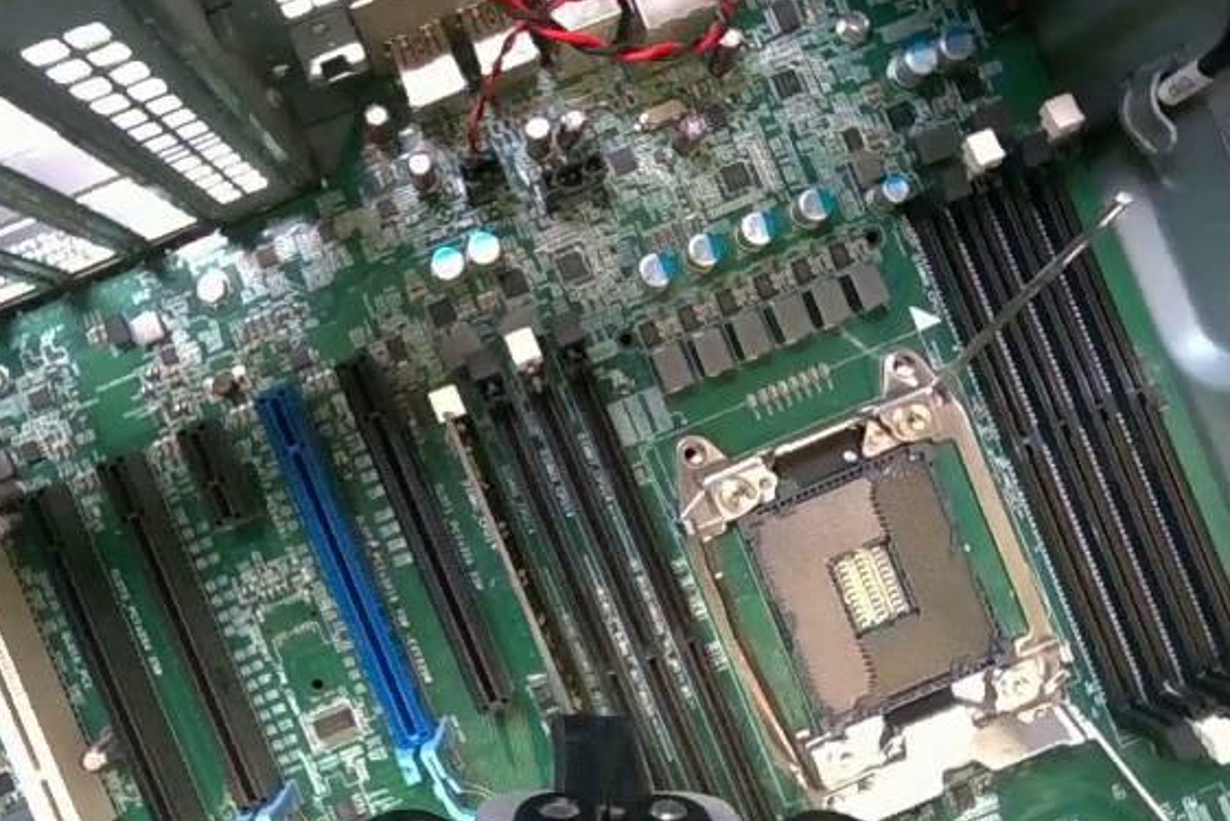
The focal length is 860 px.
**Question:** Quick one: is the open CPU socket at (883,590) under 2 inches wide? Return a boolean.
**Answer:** false

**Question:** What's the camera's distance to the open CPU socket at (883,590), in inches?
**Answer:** 8.4 inches

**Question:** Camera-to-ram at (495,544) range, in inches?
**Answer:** 8.3 inches

